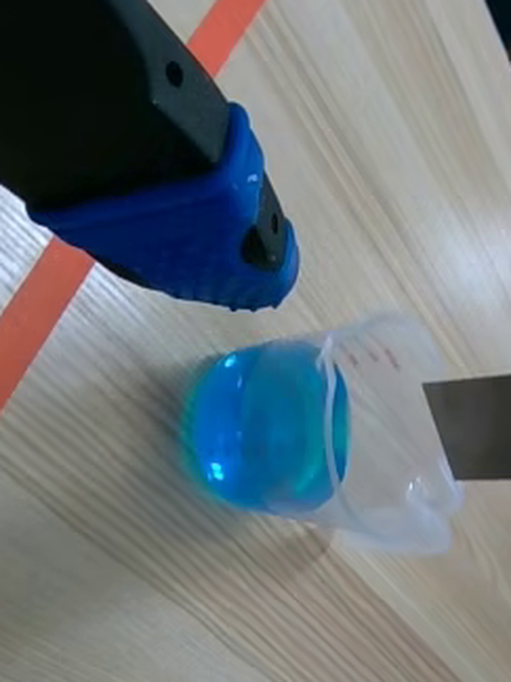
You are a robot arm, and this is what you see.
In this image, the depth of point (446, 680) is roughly 52.7 cm.
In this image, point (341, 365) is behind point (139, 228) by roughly 24.0 cm.
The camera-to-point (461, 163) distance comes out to 57.7 cm.
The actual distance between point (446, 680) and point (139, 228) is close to 50.3 cm.
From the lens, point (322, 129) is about 46.1 cm away.
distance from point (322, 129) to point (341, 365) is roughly 16.5 cm
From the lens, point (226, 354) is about 37.1 cm away.
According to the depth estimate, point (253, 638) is 39.0 cm from the camera.
